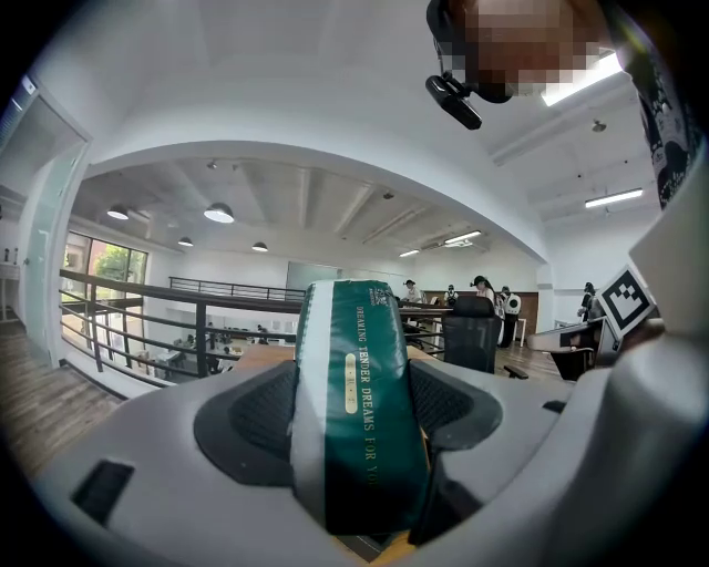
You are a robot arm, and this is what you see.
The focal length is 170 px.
Report the point-to-point distance between the surface at (321,189) and the surface at (390,207). Round it.
Answer:
about 6 feet
Q: distance between the surface at (273,323) and the surface at (340,198)? Round it.
Answer:
about 16 feet
the camera and the surface at (390,207) less than 10 feet apart? Answer yes or no.
Answer:
no
